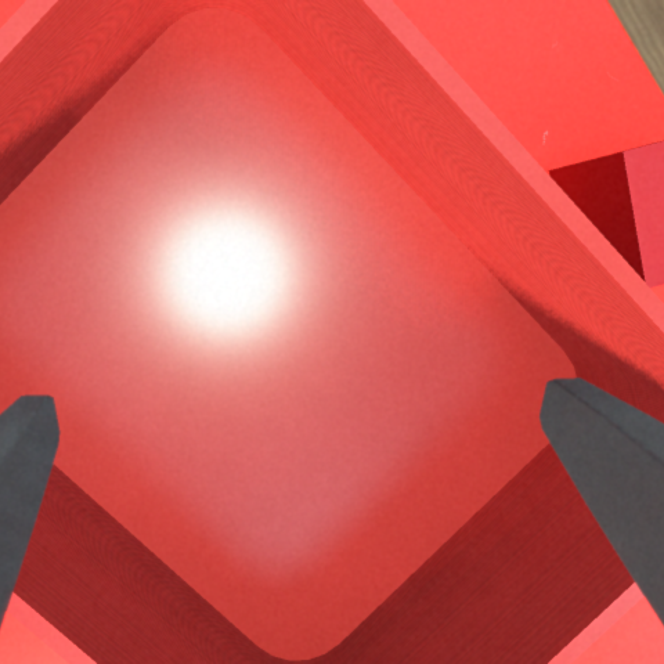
Prompt: How far is the block from where the fingertips are?
1. 3.1 in 2. 5.5 in
Response: 2

Prompt: How far is the bin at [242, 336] from where the fingertips are?
1. 4.6 in 2. 2.2 in 3. 9.7 in
Response: 1

Prompt: How far is the spot at [43, 540] from where the fingertips are?
1. 7.3 in 2. 2.7 in 3. 4.4 in
Response: 3

Prompt: How far is the spot at [190, 6] from where the fingertips are?
1. 1.6 in 2. 6.0 in 3. 3.1 in 4. 0.8 in
Response: 2

Prompt: How far is the spot at [531, 408] from where the fingertips are?
1. 27.6 in 2. 13.0 in 3. 6.2 in
Response: 3

